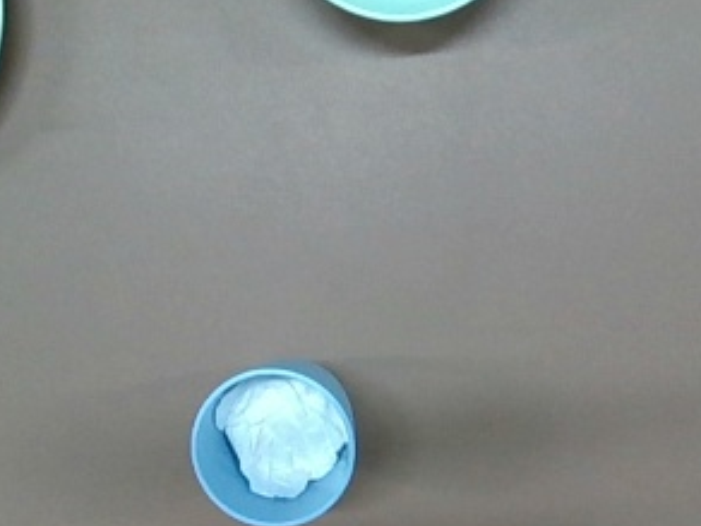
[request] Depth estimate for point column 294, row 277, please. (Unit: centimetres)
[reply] around 54.1 centimetres
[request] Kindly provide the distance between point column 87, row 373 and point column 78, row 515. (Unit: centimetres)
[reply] around 8.7 centimetres
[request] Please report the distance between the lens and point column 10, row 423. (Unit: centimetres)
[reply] around 55.3 centimetres
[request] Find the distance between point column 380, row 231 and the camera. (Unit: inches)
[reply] around 21.1 inches
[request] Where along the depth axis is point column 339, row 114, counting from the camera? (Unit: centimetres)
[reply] around 53.5 centimetres
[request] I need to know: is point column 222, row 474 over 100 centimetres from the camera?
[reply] no
